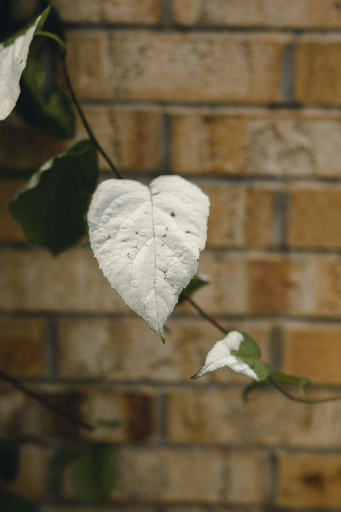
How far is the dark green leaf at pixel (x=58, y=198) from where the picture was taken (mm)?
roughly 401 millimeters
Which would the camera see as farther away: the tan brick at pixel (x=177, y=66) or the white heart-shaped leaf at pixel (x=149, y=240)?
the tan brick
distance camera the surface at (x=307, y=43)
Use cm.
roughly 46.4 centimeters
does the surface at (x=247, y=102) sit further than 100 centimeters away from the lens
no
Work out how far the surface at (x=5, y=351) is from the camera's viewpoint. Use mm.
roughly 515 millimeters
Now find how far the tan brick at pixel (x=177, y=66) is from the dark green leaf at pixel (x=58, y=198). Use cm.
roughly 17.7 centimeters
